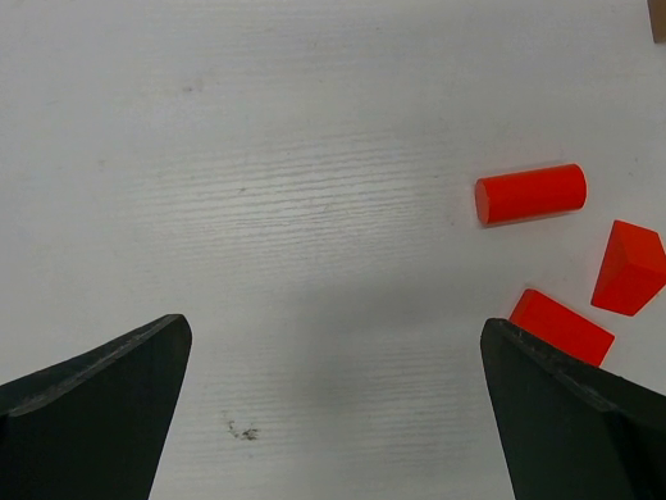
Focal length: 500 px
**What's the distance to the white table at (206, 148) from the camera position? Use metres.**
0.269 m or so.

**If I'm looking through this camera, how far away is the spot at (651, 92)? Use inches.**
I'd estimate 10.4 in.

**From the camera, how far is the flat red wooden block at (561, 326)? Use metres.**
Close to 0.252 m.

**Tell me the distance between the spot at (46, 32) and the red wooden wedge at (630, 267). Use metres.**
Somewhere around 0.324 m.

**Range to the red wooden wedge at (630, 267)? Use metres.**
It's roughly 0.240 m from the lens.

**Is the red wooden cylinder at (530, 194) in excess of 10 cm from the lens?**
Yes.

